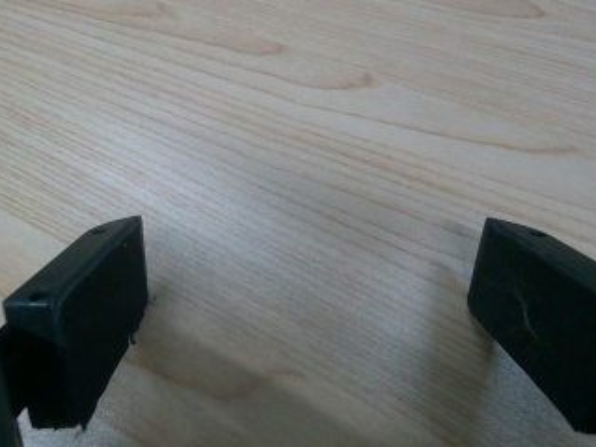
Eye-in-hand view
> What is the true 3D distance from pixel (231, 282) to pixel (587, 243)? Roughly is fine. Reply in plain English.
The distance is about 4 inches.
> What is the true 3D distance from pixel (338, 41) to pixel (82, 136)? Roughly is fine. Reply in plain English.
The distance is about 4 inches.
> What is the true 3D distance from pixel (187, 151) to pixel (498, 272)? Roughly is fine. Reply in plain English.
The distance is about 3 inches.
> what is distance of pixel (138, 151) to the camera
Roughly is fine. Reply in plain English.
Maybe 5 inches.
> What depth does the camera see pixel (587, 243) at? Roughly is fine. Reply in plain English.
Its depth is about 5 inches.
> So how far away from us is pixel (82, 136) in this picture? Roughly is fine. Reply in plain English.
Its depth is about 5 inches.
